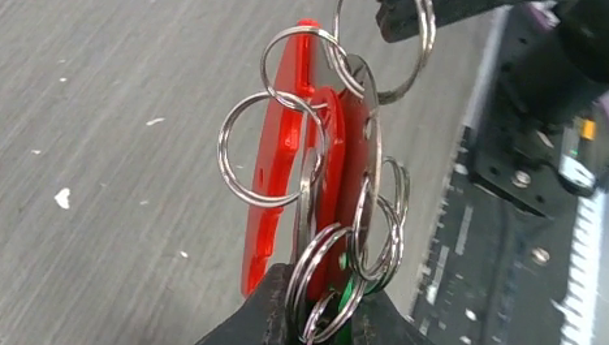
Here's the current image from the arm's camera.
(1) Find the distance between the point at (184, 7) and the camera.
A: 35.5 cm
B: 20.7 cm
Solution: A
(2) how far away is the point at (414, 300) from the camera in this shot
A: 32.1 cm
B: 16.5 cm
C: 62.5 cm
D: 121.6 cm
Solution: A
(3) Say whether the point at (307, 287) sits closer to the lens than the point at (219, 261) does.
A: No
B: Yes
Solution: B
(4) Quick one: the point at (63, 263) or the point at (474, 202), which is farther out from the camera?
A: the point at (474, 202)
B: the point at (63, 263)
Solution: A
(5) What depth would a depth sensor at the camera report for the point at (176, 68)?
A: 64.5 cm
B: 33.3 cm
Solution: B
